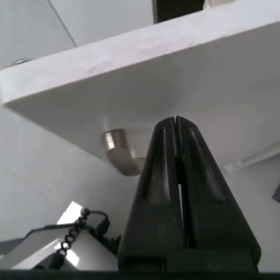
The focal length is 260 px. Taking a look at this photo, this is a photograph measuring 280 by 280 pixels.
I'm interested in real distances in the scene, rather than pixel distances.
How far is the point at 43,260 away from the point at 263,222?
0.656 metres

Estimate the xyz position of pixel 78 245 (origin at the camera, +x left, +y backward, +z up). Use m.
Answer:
(0.163, -0.682, -0.279)

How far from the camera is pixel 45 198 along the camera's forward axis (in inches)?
37.98

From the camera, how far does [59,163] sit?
976mm

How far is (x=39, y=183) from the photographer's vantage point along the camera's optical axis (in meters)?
0.978

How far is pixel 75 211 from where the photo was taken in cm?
93.5

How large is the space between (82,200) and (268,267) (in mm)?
658

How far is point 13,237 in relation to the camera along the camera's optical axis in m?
0.951

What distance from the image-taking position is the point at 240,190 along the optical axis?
2.690 feet

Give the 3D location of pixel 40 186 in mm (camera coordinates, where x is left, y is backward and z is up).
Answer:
(370, -975, -174)

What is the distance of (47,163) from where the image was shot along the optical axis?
98.5 cm

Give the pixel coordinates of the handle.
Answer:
(118,148)

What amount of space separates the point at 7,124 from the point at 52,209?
382 mm

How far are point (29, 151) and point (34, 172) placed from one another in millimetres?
89

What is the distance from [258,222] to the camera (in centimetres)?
78.4
